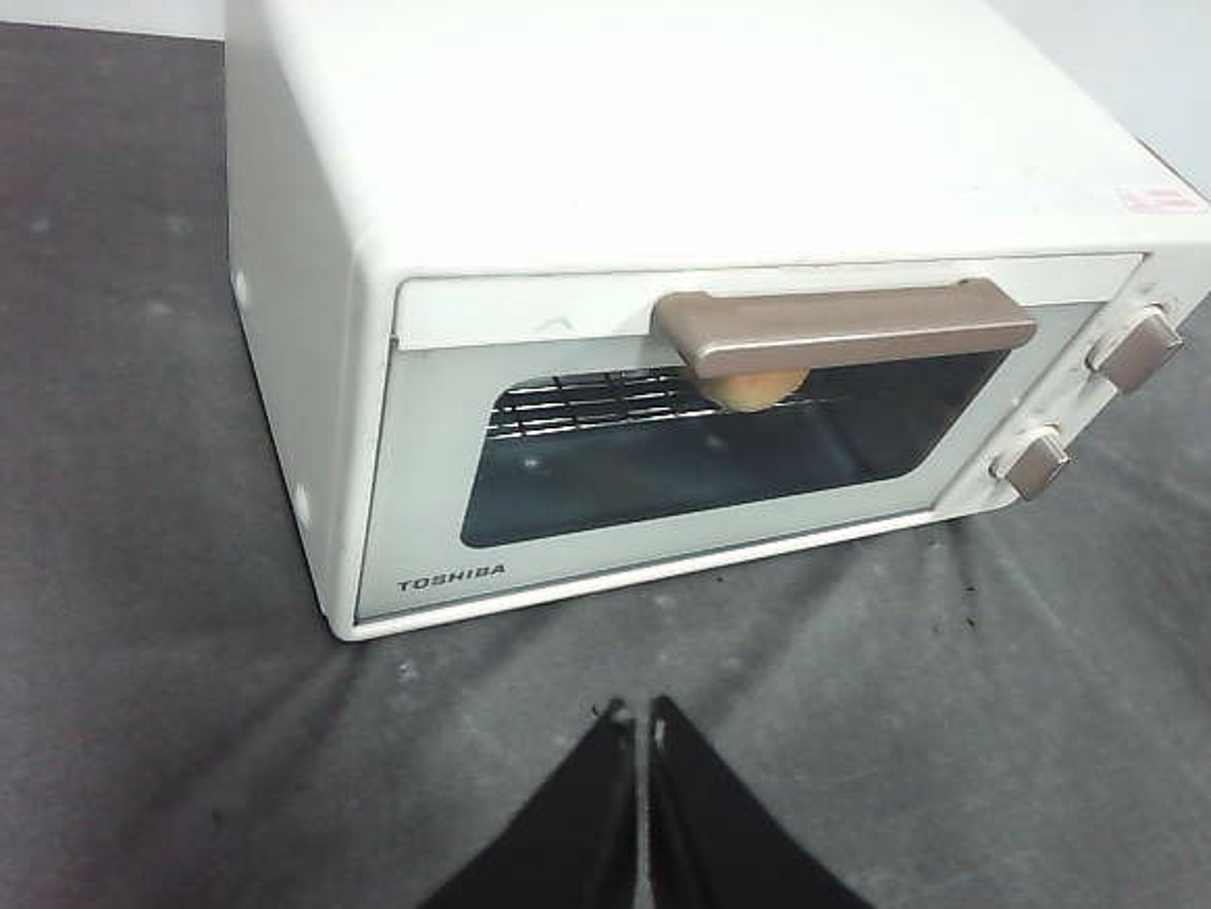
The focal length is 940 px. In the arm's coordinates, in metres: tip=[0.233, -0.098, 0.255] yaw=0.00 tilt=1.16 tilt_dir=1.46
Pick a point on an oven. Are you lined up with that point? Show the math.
Oven: pixel (731, 315)
Spot straight below the gripper: below the image
Gap right in the image ≈ 0.034 m
Gap up in the image ≈ 0.153 m
Image right, in the arm's axes = (cos(yaw), sin(yaw)) = (cos(0.00), sin(0.00)) = (1.000, 0.000)
Image up, in the arm's axes = (-sin(yaw), cos(yaw)) = (0.000, 1.000)
Move = gap right × image right + gap up × image up = 0.034 × (1.000, 0.000) + 0.153 × (0.000, 1.000) = (0.034, 0.153) m
Goal = tip + move = (0.233, -0.098) + (0.034, 0.153) = (0.267, 0.055) m
Distance to move = √(0.034² + 0.153²) = 0.157 m
Lined up (within 0.02 m)? 0.157 ≥ 0.02, so no
